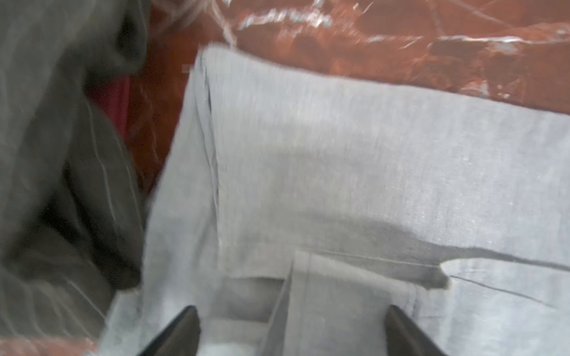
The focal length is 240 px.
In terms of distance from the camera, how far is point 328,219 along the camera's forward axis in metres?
0.12

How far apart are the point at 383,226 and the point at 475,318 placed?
55 mm

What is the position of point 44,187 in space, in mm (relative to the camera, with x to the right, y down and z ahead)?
(-84, 3, 87)

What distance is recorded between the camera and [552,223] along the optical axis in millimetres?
115

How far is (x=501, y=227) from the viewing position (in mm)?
118

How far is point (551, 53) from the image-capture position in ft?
0.41

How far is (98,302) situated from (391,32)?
7.65 inches

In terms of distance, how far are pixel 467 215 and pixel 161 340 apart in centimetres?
14.3

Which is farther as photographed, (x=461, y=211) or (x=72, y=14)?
(x=461, y=211)

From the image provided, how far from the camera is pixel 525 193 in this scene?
0.12 m

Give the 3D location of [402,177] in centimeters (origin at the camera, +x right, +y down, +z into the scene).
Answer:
(6.2, 0.0, 12.4)

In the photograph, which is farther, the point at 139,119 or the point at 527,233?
the point at 139,119

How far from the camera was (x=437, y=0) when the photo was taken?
13.6 cm

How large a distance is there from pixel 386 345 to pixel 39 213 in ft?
0.45

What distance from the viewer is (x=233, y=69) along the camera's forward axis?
0.13 metres

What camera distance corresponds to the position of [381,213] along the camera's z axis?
0.12 metres

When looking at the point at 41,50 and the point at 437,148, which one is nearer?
the point at 41,50

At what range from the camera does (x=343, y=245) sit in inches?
4.94

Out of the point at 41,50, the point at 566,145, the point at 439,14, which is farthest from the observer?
the point at 439,14

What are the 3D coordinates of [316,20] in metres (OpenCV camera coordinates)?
(0.019, -0.087, 0.144)

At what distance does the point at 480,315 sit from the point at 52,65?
0.20 meters

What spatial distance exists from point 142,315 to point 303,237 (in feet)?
0.29

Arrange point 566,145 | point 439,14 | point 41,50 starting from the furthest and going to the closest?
point 439,14 → point 566,145 → point 41,50
